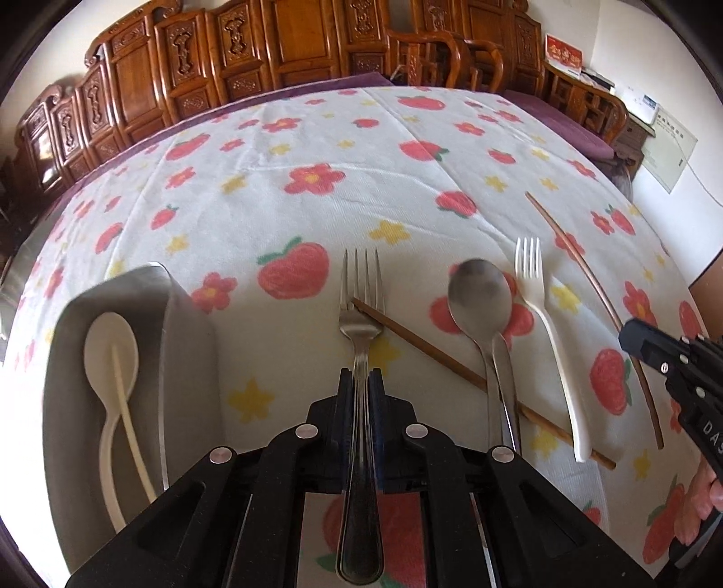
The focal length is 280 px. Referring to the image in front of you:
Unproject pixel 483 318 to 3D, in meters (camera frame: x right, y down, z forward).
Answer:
(0.071, 0.006, 0.150)

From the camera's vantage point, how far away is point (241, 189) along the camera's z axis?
233 mm

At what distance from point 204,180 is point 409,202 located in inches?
8.78

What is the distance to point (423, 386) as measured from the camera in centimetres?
13.9

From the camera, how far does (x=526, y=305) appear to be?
162mm

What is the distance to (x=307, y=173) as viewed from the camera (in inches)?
9.43

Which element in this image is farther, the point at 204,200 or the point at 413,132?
the point at 413,132

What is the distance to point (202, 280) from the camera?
179 mm

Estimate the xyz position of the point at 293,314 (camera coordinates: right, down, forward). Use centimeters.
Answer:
(-4.1, 0.4, 16.3)

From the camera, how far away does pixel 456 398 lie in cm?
13.5

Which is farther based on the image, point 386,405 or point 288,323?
point 288,323

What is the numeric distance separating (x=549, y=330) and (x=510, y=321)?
3.1 centimetres

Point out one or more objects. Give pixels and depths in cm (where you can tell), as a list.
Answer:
- grey tray (190, 344): 11.7 cm
- brown chopstick (429, 350): 14.7 cm
- white spoon (110, 348)
- metal fork (360, 316): 15.9 cm

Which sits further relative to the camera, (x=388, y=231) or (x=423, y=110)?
(x=423, y=110)

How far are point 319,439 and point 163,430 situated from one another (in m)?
0.061

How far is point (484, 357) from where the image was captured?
142 mm

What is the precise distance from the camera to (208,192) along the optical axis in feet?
0.776

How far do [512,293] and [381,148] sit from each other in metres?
0.204
